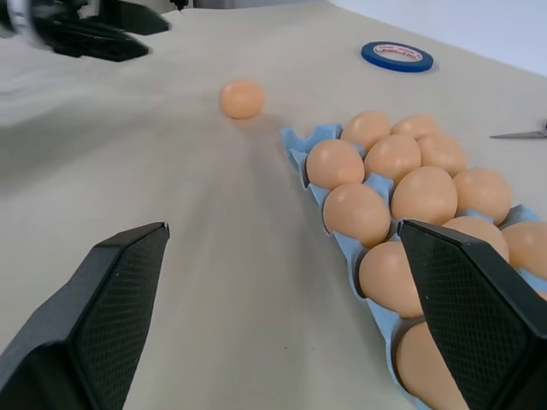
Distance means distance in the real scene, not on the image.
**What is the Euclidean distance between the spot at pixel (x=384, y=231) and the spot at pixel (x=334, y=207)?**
1.3 in.

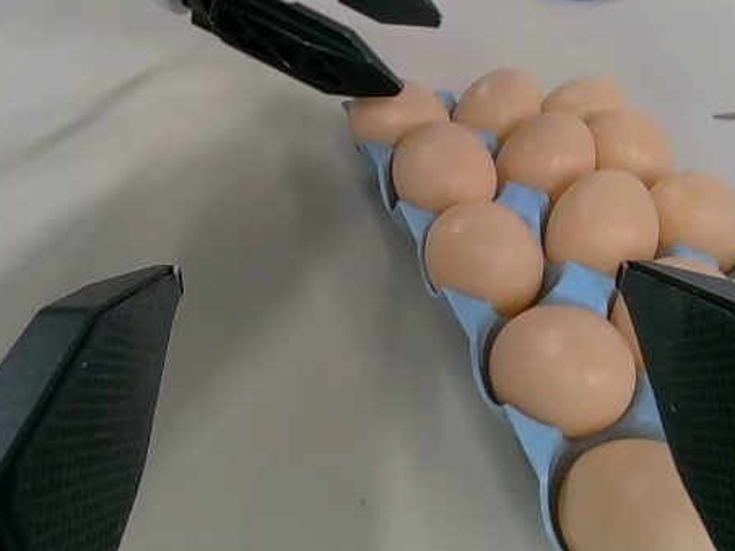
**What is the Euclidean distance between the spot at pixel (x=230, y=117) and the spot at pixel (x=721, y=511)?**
12.2 in.

